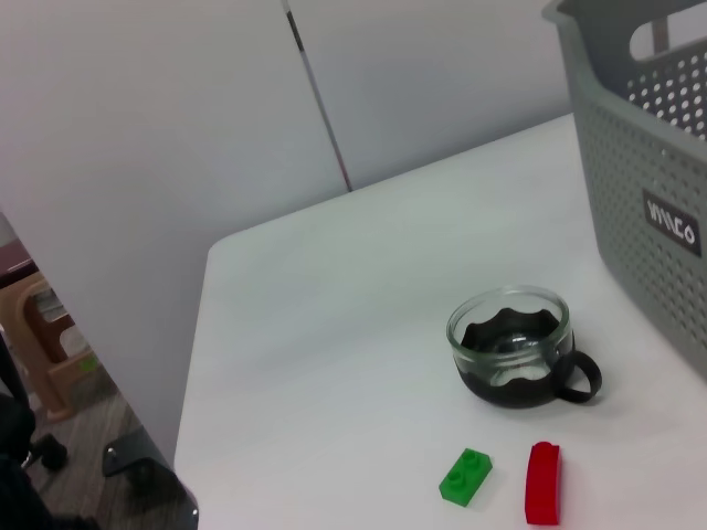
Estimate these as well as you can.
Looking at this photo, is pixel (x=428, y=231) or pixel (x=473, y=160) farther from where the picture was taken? pixel (x=473, y=160)
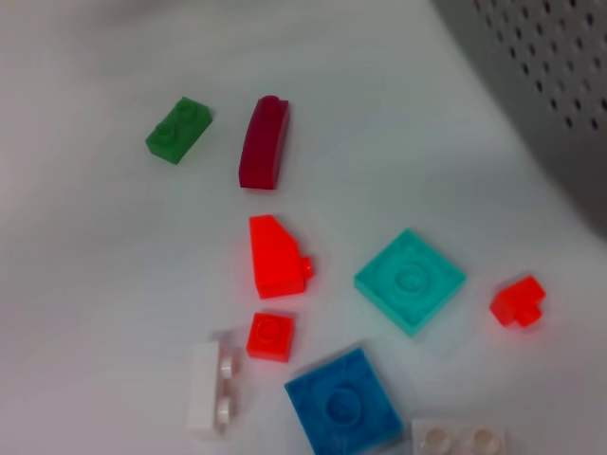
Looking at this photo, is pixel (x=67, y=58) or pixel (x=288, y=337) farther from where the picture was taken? pixel (x=67, y=58)
